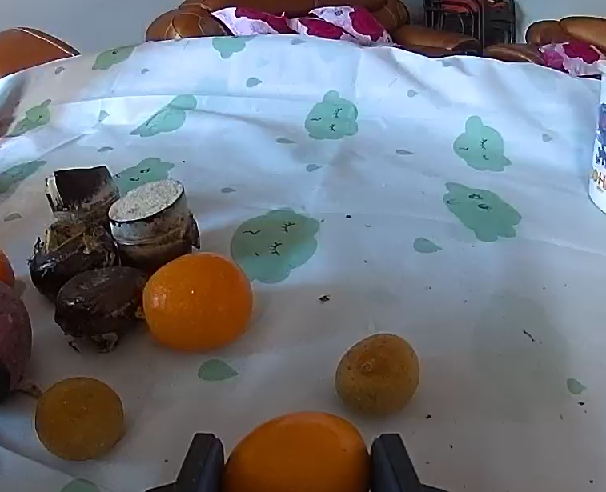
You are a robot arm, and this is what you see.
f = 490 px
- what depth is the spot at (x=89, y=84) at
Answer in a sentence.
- It's roughly 461 mm from the lens.
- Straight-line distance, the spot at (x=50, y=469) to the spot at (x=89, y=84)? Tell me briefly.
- Roughly 434 mm.
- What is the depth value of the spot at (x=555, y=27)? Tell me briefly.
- Around 3166 mm.
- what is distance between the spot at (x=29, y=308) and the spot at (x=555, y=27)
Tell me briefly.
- About 4014 mm.
